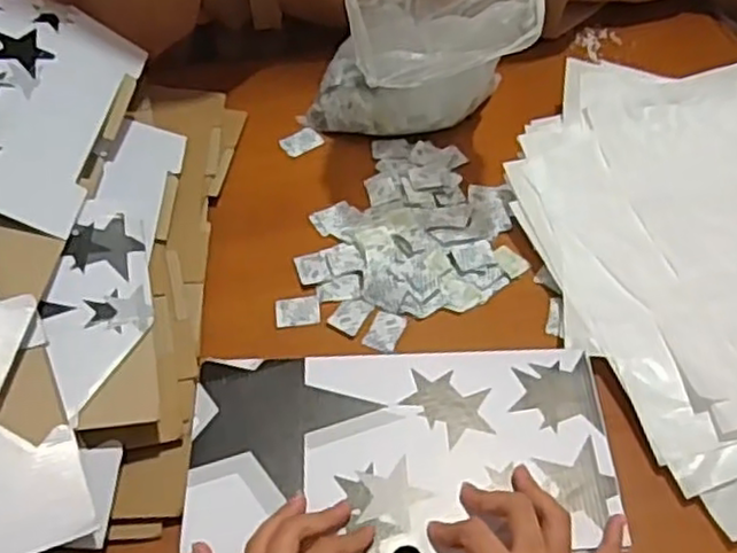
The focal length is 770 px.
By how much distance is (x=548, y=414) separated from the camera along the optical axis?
53.4cm

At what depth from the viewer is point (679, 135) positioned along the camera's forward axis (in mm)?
789

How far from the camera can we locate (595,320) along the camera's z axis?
67.1 centimetres

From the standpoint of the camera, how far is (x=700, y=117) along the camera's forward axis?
31.52 inches

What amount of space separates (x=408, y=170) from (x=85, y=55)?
1.088 ft

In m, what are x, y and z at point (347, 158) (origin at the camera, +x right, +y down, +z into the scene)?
(-0.023, -0.125, 0.825)

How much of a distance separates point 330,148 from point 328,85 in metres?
0.066

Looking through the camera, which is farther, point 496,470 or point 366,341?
point 366,341

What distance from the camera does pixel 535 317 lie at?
70.2cm

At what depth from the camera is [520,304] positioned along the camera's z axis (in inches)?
27.95

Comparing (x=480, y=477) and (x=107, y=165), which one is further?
(x=107, y=165)

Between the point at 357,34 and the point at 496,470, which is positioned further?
the point at 357,34

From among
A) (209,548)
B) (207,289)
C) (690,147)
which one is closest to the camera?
(209,548)

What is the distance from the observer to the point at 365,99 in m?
0.802

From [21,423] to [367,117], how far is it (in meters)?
0.451

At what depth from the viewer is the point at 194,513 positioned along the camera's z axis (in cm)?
49.2

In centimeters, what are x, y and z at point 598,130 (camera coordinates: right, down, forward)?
(23.5, -14.9, 79.0)

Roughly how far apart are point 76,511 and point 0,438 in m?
0.073

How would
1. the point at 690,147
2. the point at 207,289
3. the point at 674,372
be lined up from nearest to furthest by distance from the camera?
the point at 674,372, the point at 207,289, the point at 690,147

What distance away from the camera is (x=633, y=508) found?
0.586 m

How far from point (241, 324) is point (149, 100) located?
302mm

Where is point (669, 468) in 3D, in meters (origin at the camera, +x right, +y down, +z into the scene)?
(0.234, 0.149, 0.602)

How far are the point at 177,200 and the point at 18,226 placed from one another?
169 millimetres
